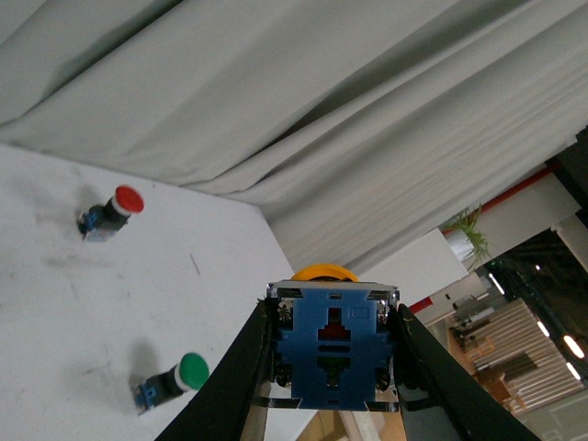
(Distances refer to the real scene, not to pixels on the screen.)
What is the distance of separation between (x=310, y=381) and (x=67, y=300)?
0.37 m

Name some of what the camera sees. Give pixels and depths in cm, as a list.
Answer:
- yellow button (331, 354): 8.7 cm

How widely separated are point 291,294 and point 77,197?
0.46 meters

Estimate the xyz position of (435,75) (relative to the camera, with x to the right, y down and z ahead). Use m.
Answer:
(0.254, -0.269, 0.652)

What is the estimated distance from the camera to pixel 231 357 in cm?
7.6

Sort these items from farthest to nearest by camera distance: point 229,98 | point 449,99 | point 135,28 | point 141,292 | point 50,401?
point 449,99 → point 229,98 → point 141,292 → point 135,28 → point 50,401

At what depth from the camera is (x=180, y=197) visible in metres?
0.68

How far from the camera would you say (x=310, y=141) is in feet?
2.29

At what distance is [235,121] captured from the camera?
0.55 meters

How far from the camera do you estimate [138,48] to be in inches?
13.71

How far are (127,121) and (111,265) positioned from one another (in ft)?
0.58

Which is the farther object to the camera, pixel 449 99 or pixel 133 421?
pixel 449 99

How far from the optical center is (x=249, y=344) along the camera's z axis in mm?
80

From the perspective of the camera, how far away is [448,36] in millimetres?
582

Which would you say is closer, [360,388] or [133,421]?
[360,388]

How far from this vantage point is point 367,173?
36.58 inches

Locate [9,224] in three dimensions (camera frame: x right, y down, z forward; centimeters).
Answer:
(-28.4, -0.1, 36.2)

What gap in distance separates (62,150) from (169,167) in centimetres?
17.0
